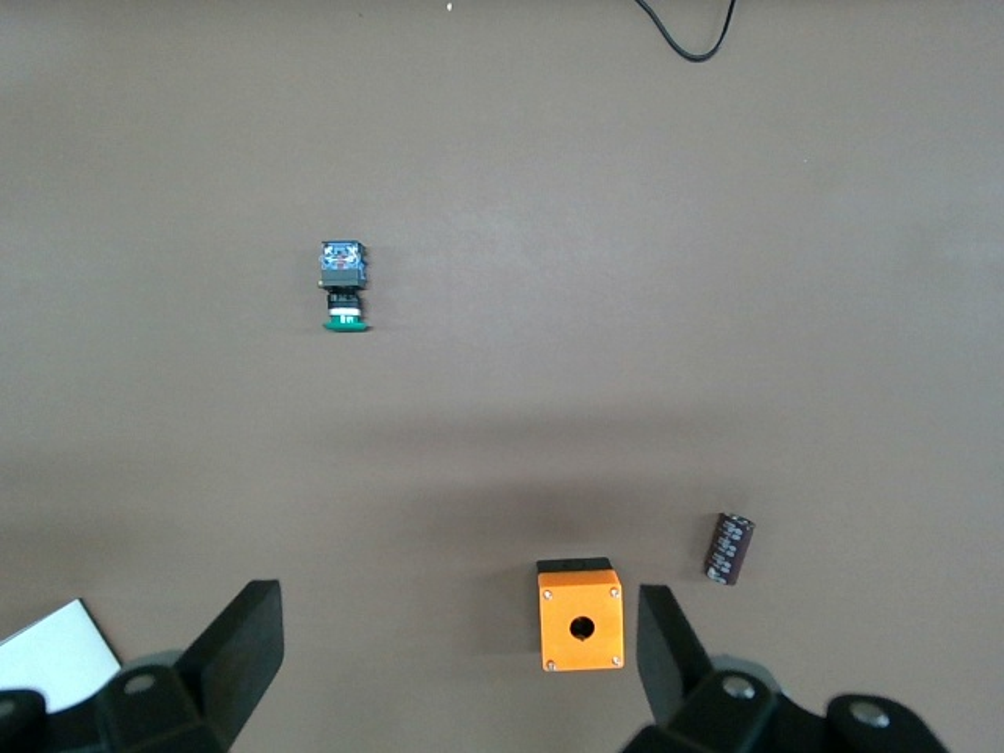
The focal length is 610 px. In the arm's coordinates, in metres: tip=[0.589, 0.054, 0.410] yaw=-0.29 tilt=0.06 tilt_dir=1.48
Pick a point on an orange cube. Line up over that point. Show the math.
Orange cube: at (581, 618)
Where the gripper would land: (495, 416)
Error right in the image ≈ 0.076 m
Error up in the image ≈ -0.180 m
Image right, in the arm's axes = (cos(yaw), sin(yaw)) = (cos(-0.29), sin(-0.29)) = (0.958, -0.286)
Image up, in the arm's axes = (-sin(yaw), cos(yaw)) = (0.286, 0.958)
Move = error right × image right + error up × image up = 0.076 × (0.958, -0.286) + (-0.180) × (0.286, 0.958) = (0.021, -0.194) m
New position = tip + move = (0.589, 0.054) + (0.021, -0.194) = (0.610, -0.140) m
Distance to move = √(0.021² + (-0.194)²) = 0.195 m
Lined up before the move (within 0.02 m)? 0.195 ≥ 0.02, so no
